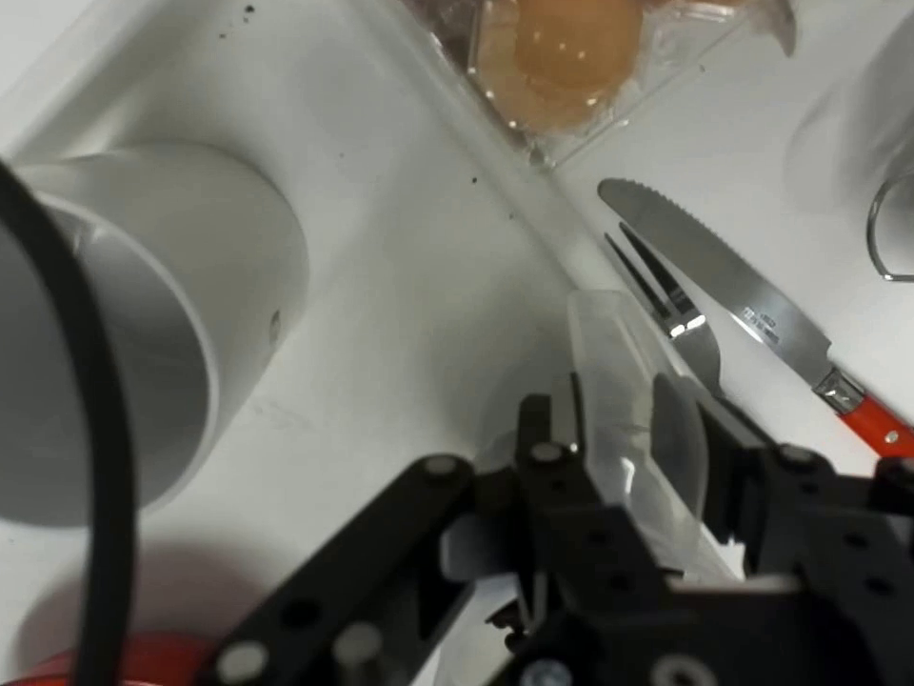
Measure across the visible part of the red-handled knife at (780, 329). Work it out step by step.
True span ≈ 1.7 cm
Edges: (766, 345), (799, 308)
Span in pixels = sqrt((799 - 766)^2 + (345 - 308)^2) = 50 px
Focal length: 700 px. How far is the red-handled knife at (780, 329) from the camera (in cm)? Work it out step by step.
Depth = focal length * true span / span in pixels = 700 * 1.7 / 50 = 23.8 cm
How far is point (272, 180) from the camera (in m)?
0.227
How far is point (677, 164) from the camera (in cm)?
22.9
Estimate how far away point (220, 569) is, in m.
0.285
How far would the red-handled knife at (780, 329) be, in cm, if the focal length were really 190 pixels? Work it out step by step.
Depth = focal length * true span / span in pixels = 190 * 1.7 / 50 = 6.5 cm
